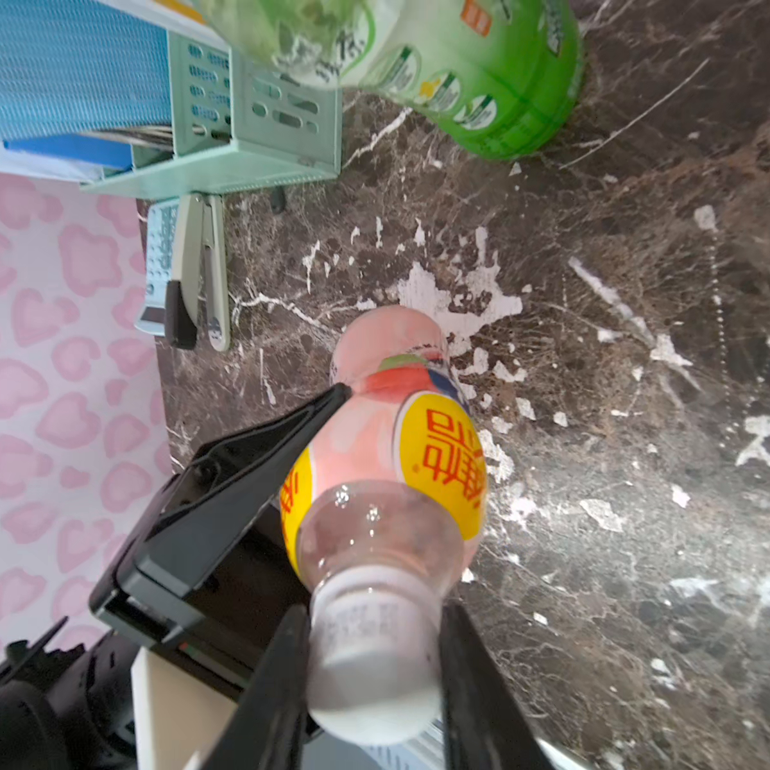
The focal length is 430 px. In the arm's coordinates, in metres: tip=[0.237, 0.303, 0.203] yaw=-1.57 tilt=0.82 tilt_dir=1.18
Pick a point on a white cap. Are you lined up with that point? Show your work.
White cap: pixel (374, 667)
Going straight down, the gripper lands at: (375, 632)
Offset right in the image ≈ 0.008 m
Offset up in the image ≈ 0.002 m
Image right, in the arm's axes = (cos(yaw), sin(yaw)) = (cos(-1.57), sin(-1.57)) = (0.001, -1.000)
Image up, in the arm's axes = (-sin(yaw), cos(yaw)) = (1.000, 0.001)
Move = offset right · image right + offset up · image up = 0.008 · (0.001, -1.000) + 0.002 · (1.000, 0.001) = (0.002, -0.008) m
Goal = tip + move = (0.237, 0.303) + (0.002, -0.008) = (0.239, 0.295) m
Distance to move = √(0.002² + (-0.008)²) = 0.008 m
Lined up (within 0.02 m)? 0.008 < 0.02, so yes
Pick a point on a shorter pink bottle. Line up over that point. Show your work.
Shorter pink bottle: pixel (387, 479)
Going straight down, the gripper lands at: (375, 632)
Offset right in the image ≈ -0.014 m (measured parallel to the ground, though from here the point appears right of the landing spot)
Offset up in the image ≈ 0.024 m
Image right, in the arm's axes = (cos(yaw), sin(yaw)) = (cos(-1.57), sin(-1.57)) = (0.001, -1.000)
Image up, in the arm's axes = (-sin(yaw), cos(yaw)) = (1.000, 0.001)
Move = offset right · image right + offset up · image up = -0.014 · (0.001, -1.000) + 0.024 · (1.000, 0.001) = (0.024, 0.014) m
Goal = tip + move = (0.237, 0.303) + (0.024, 0.014) = (0.261, 0.317) m
Distance to move = √(0.024² + 0.014²) = 0.028 m
Lined up before the move (within 0.02 m)? 0.028 ≥ 0.02, so no
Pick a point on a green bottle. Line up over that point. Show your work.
Green bottle: pixel (481, 62)
Going straight down, the gripper lands at: (375, 632)
Offset right in the image ≈ -0.041 m (measured parallel to the ground, though from here the point appears right of the landing spot)
Offset up in the image ≈ 0.151 m
Image right, in the arm's axes = (cos(yaw), sin(yaw)) = (cos(-1.57), sin(-1.57)) = (0.001, -1.000)
Image up, in the arm's axes = (-sin(yaw), cos(yaw)) = (1.000, 0.001)
Move = offset right · image right + offset up · image up = -0.041 · (0.001, -1.000) + 0.151 · (1.000, 0.001) = (0.151, 0.041) m
Goal = tip + move = (0.237, 0.303) + (0.151, 0.041) = (0.388, 0.344) m
Distance to move = √(0.151² + 0.041²) = 0.156 m
Lined up before the move (within 0.02 m)? 0.156 ≥ 0.02, so no
